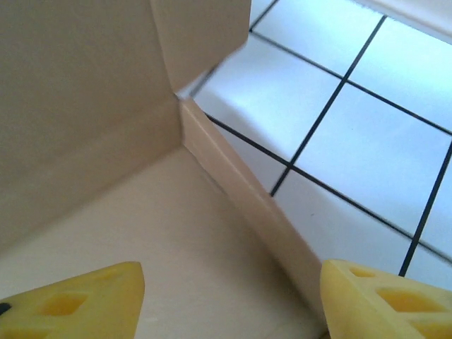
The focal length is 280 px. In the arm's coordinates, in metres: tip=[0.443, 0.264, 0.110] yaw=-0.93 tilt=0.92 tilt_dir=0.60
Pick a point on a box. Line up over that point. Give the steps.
Box: at (120, 173)
Going straight down, the gripper lands at: (225, 291)
Error right in the picture ≈ -0.073 m
Error up in the picture ≈ 0.077 m
Picture right, in the arm's axes = (cos(yaw), sin(yaw)) = (cos(-0.93), sin(-0.93)) = (0.598, -0.802)
Picture up, in the arm's axes = (-sin(yaw), cos(yaw)) = (0.802, 0.598)
Move = error right · picture right + error up · picture up = -0.073 · (0.598, -0.802) + 0.077 · (0.802, 0.598) = (0.018, 0.105) m
Goal = tip + move = (0.443, 0.264) + (0.018, 0.105) = (0.461, 0.369) m
Distance to move = √(0.018² + 0.105²) = 0.107 m
Lined up before moving (within 0.02 m)? 0.107 ≥ 0.02, so no
